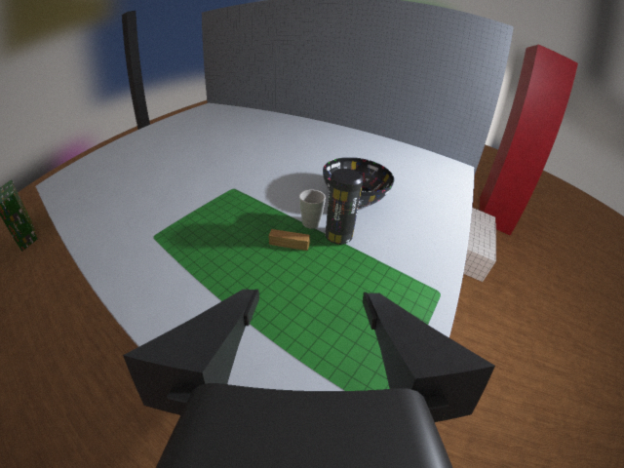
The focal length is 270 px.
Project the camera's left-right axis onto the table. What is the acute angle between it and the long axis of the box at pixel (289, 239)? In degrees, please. 10
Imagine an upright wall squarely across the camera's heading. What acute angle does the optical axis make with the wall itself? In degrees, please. 49
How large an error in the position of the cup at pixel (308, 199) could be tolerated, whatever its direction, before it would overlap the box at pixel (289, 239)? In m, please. 0.041
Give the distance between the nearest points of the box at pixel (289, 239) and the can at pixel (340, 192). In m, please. 0.034
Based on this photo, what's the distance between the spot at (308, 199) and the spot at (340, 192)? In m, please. 0.119
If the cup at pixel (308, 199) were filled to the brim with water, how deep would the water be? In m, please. 0.060
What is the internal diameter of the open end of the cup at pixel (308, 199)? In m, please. 0.044
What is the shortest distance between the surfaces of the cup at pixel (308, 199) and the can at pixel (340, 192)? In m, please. 0.014
